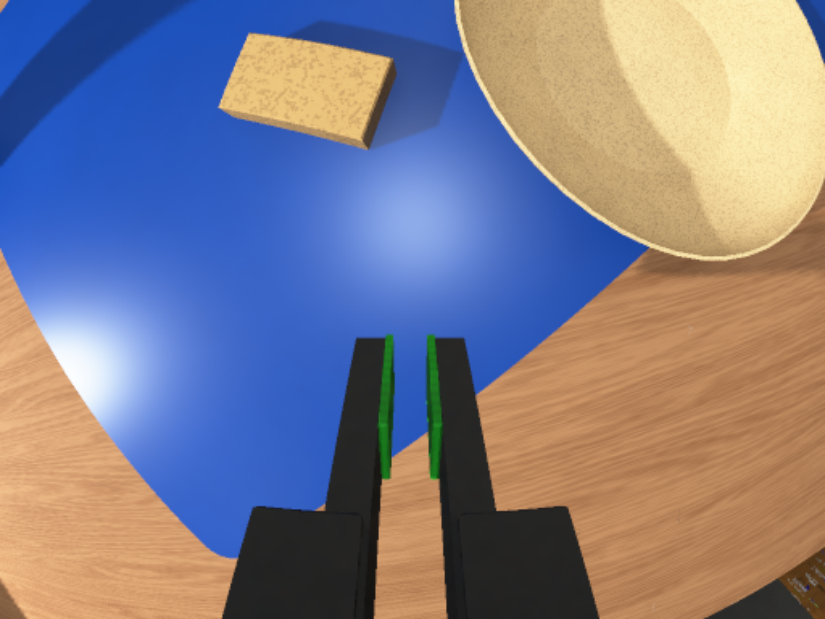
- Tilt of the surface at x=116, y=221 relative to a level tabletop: 0°
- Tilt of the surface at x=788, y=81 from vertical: 42°
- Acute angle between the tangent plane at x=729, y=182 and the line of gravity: 51°
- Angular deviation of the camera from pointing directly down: 8°
